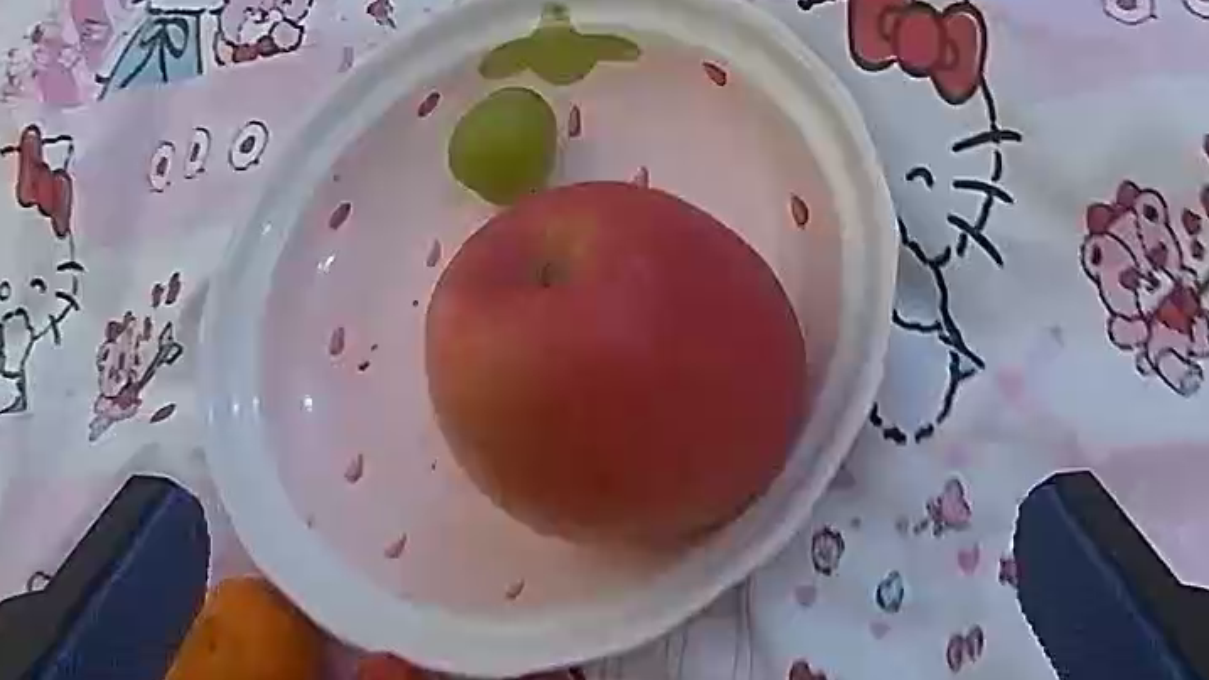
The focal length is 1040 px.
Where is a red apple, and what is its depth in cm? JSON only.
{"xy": [617, 365], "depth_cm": 19.8}
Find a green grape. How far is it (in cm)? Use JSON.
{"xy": [505, 144], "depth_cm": 29.5}
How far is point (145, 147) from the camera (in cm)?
35.8
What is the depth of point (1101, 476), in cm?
19.9
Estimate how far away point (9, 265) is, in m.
0.37
